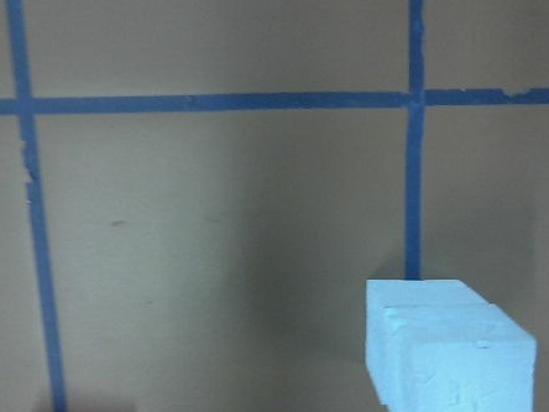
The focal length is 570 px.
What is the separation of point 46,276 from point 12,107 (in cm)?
10.8

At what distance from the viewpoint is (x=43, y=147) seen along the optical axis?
36.3cm

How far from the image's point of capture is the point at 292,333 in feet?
1.239

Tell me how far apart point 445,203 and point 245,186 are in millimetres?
129

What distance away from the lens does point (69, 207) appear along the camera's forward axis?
36.8 centimetres

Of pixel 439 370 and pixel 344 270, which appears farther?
pixel 344 270

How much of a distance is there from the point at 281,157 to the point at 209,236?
0.225 feet

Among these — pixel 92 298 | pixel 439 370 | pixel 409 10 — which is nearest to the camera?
pixel 439 370

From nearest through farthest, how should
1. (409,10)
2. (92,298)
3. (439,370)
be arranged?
(439,370) < (409,10) < (92,298)

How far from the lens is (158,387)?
384 millimetres

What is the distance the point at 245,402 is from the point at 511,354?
19.2cm

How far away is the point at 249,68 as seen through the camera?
356 mm

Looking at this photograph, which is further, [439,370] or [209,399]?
[209,399]

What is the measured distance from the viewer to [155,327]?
378 mm

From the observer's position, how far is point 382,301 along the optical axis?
12.86 inches

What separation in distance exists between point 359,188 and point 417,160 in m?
0.041

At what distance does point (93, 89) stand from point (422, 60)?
0.663 feet

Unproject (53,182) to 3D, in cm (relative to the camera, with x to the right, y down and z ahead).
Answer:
(-13.8, -1.5, 36.6)

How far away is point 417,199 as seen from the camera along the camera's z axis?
1.198ft

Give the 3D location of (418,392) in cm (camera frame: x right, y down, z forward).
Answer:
(6.7, 8.7, 26.1)

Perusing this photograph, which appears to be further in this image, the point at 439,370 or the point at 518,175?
the point at 518,175

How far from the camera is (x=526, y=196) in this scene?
0.364 m

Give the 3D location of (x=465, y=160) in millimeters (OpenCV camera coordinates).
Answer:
(121, -29, 361)
